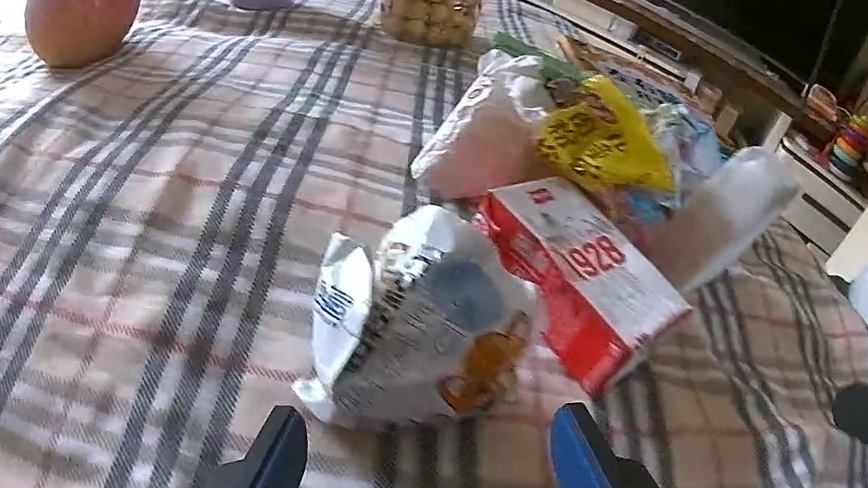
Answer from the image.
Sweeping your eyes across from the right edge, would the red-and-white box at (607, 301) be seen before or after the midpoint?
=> before
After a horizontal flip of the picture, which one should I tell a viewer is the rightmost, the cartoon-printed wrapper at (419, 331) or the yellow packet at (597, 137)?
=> the cartoon-printed wrapper
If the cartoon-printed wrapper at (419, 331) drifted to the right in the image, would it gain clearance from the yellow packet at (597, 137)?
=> no
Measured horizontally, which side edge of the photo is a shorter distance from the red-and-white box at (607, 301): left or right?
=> right
